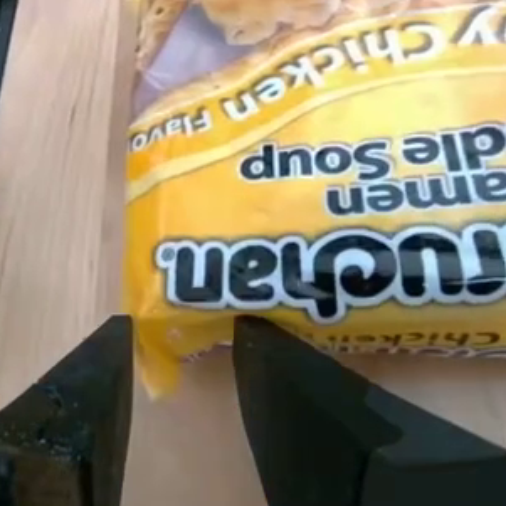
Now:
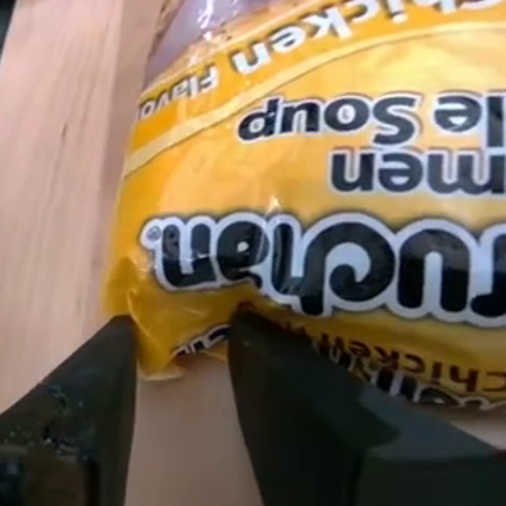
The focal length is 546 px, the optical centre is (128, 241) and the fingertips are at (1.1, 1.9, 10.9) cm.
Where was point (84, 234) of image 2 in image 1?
[94, 203]
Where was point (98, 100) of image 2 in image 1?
[101, 85]
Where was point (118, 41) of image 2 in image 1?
[117, 30]
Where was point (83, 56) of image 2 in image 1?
[85, 43]
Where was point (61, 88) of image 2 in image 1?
[67, 73]
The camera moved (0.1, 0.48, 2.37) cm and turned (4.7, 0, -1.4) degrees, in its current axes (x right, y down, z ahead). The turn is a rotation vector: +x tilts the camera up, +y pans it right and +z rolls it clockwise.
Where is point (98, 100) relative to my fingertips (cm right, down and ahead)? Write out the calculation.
Match in image 1: (101, 85)
Lens distortion: small
Without the rotation = (101, 85) rotated by (-4.7, 0, 1.4) degrees = (105, 132)
Disparity in y = 132 - 100 = 32 px
Pixels from centre = 132 - 241 = -109 px
Depth = (focal length · move down - pixels from centre · move ahead) / disparity = (546 · 0.48 - (-109) · 2.37) / 32 = (262.08 - (-258.33)) / 32 = 520.41 / 32 = 16.3 cm
Right of the camera = (x - centre x) · depth / focal length = (98 - 128) · 16.3 / 546 = -0.9 cm
Down from the camera = (y - centre y) · depth / focal length = (100 - 241) · 16.3 / 546 = -4.2 cm
From the fingertips = (right, down, depth) - fingertips = (-0.9, -4.2, 16.3) - (1.1, 1.9, 10.9) = (-2.0, -6.1, 5.4) cm
Would closing now pinch that exact spot? no
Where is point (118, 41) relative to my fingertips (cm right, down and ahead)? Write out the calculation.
Match in image 1: (117, 30)
Lens distortion: small
Without the rotation = (117, 30) rotated by (-4.7, 0, 1.4) degrees = (122, 80)
Disparity in y = 80 - 41 = 39 px
Pixels from centre = 80 - 241 = -161 px
Depth = (focal length · move down - pixels from centre · move ahead) / disparity = (546 · 0.48 - (-161) · 2.37) / 39 = (262.08 - (-381.57)) / 39 = 643.65 / 39 = 16.5 cm
Right of the camera = (x - centre x) · depth / focal length = (118 - 128) · 16.5 / 546 = -0.3 cm
Down from the camera = (y - centre y) · depth / focal length = (41 - 241) · 16.5 / 546 = -6.0 cm
From the fingertips = (right, down, depth) - fingertips = (-0.3, -6.0, 16.5) - (1.1, 1.9, 10.9) = (-1.4, -7.9, 5.6) cm
Would closing now pinch that exact spot? no
